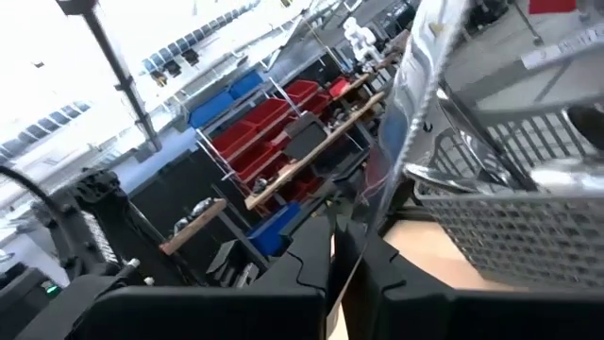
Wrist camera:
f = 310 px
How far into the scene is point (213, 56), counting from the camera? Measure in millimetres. Approx. 4069 millimetres.
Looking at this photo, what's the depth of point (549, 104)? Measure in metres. Approx. 0.250 metres.
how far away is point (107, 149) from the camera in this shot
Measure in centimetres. Approx. 359.9 centimetres.
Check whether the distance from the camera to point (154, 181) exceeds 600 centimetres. No.
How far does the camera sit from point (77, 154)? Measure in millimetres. Approx. 3409 millimetres.
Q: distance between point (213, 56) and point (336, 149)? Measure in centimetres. Approx. 213.4 centimetres.
